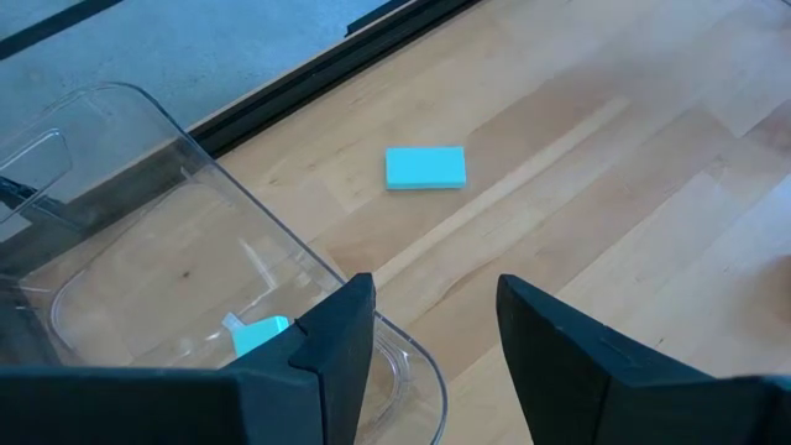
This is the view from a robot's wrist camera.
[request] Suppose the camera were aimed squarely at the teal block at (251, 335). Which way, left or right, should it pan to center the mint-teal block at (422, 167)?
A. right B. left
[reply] A. right
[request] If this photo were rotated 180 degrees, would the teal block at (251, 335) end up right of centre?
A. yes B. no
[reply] A. yes
